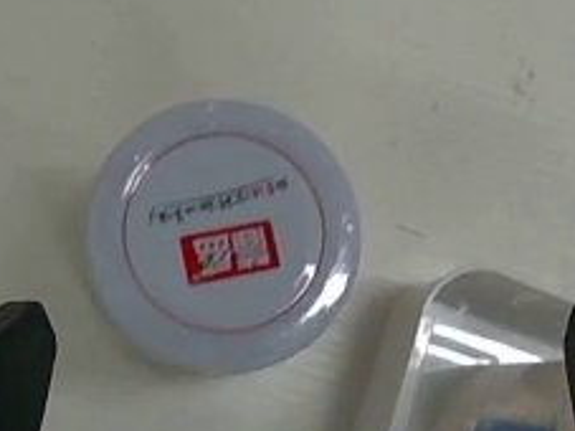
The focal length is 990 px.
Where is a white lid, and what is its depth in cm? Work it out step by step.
Position in the image: (221, 234)
Endpoints: (84, 237), (358, 237)
Span in pixels = 358 - 84 = 274 px
Real span: about 6.0 cm
Distance = focal length * real span / span in pixels = 990 * 6.0 / 274 = 21.7 cm
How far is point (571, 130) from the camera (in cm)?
34.4
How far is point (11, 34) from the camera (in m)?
0.308
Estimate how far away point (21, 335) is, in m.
0.141
